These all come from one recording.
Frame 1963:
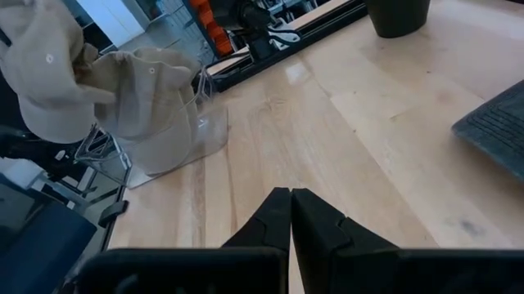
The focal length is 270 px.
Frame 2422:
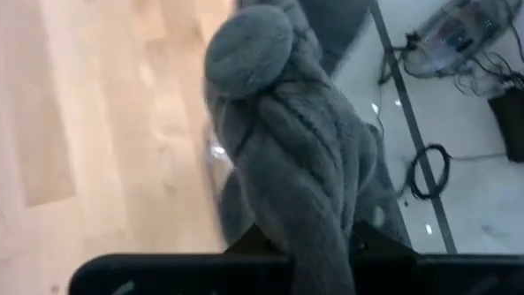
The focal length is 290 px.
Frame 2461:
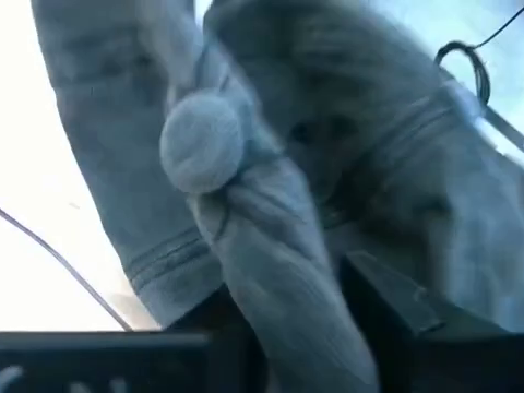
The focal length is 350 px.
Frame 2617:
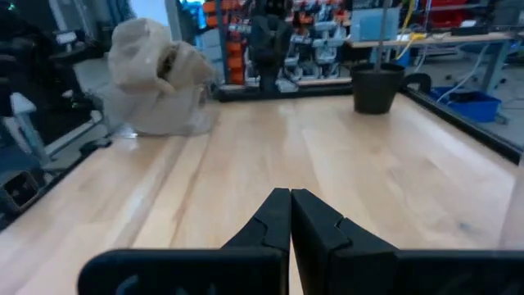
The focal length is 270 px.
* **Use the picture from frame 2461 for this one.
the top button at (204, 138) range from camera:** 6.7 centimeters
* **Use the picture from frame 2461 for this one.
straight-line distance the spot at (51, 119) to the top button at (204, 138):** 25.2 centimeters
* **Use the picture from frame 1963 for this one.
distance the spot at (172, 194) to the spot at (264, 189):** 17.8 centimeters
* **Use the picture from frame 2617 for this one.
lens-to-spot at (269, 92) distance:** 74.9 centimeters
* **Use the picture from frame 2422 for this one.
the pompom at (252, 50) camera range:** 8.7 centimeters
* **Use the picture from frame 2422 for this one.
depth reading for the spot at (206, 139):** 38.9 centimeters
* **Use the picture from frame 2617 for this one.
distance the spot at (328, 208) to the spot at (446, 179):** 38.7 centimeters
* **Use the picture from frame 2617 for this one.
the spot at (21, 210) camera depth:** 36.6 centimeters
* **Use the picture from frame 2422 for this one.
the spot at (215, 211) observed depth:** 37.6 centimeters
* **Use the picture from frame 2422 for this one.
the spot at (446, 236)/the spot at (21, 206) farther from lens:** The spot at (446, 236)
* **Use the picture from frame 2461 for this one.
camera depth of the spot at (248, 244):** 6.7 centimeters
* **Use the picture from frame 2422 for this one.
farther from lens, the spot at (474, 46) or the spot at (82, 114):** The spot at (474, 46)
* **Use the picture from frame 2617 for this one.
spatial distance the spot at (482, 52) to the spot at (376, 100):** 282.2 centimeters
